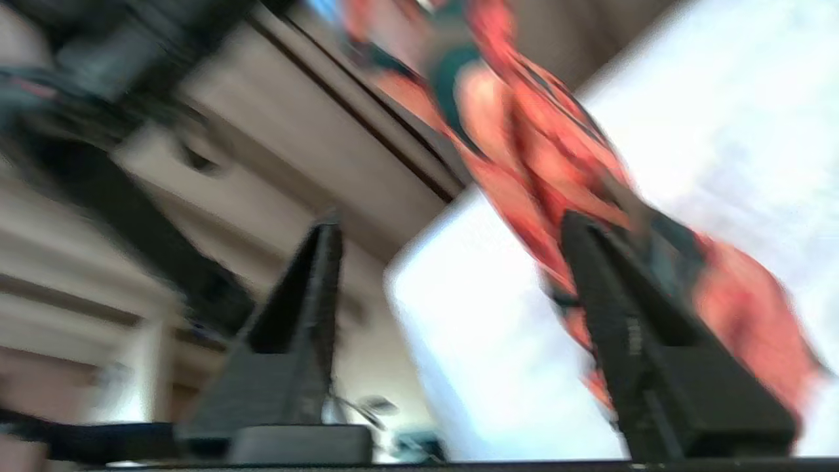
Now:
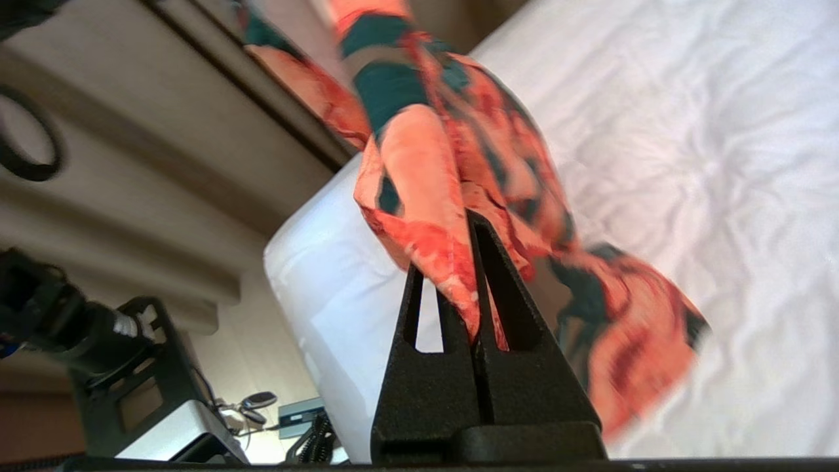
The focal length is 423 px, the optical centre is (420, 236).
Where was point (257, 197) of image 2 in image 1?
[381, 225]
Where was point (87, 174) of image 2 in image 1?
[251, 203]
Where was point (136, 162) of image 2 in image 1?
[286, 194]
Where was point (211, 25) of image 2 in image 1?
[350, 77]
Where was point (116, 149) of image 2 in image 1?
[272, 183]
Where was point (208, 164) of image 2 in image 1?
[342, 195]
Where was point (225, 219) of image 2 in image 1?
[353, 244]
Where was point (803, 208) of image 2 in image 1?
out of view
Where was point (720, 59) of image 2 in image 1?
out of view
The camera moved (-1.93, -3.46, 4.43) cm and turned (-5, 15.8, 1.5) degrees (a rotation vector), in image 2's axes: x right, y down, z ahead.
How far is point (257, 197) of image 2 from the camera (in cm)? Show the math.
Same point in image 1: (381, 225)
Lens distortion: small
Corrected for the turn = (381, 225) rotated by (5, -15.8, -1.5) degrees = (256, 188)
Shift in y = 188 − 197 = -9 px, too small to triangulate
Depth ≈ 147.2 cm
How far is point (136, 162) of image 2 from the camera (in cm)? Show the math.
Same point in image 1: (286, 194)
Lens distortion: small
Corrected for the turn = (286, 194) rotated by (5, -15.8, -1.5) degrees = (136, 153)
Shift in y = 153 − 162 = -9 px, too small to triangulate
Depth ≈ 118.4 cm
